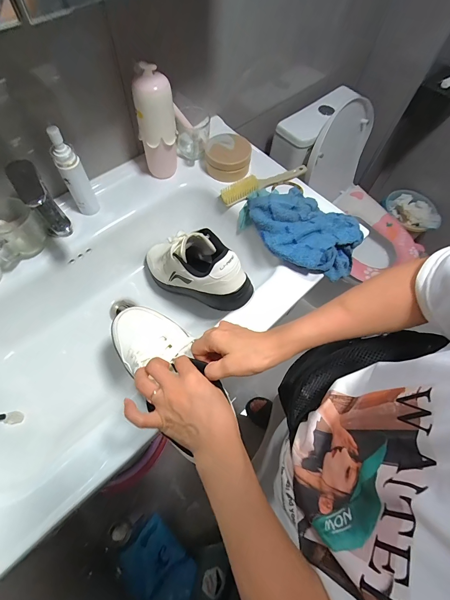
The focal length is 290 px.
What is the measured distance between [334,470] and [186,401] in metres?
0.164

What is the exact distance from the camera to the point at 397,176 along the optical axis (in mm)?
1353

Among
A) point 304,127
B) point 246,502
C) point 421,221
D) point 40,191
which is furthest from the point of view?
point 421,221

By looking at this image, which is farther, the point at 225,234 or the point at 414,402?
the point at 225,234

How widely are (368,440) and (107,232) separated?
63.7cm

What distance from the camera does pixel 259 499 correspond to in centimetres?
27.2

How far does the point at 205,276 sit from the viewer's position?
515 millimetres

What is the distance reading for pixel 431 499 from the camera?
0.194 metres

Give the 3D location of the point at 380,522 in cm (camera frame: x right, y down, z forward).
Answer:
(11.6, 16.7, 21.9)

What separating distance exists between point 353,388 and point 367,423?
6.8cm

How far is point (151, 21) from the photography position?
628mm

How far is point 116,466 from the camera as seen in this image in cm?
42.7

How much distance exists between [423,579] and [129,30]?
944 mm

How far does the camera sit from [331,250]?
56.2 cm

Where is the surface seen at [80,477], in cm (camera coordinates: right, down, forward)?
(-20.4, 25.2, 41.6)

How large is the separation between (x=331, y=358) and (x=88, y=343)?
510 millimetres

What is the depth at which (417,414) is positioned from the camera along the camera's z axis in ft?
0.776

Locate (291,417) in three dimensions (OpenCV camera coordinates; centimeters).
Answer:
(8.9, 15.5, 38.9)

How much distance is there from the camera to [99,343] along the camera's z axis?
65.6cm

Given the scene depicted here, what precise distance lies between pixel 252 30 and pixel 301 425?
122.1 cm

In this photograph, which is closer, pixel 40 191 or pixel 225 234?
pixel 40 191

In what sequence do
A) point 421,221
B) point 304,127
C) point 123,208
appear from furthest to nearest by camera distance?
point 421,221, point 304,127, point 123,208
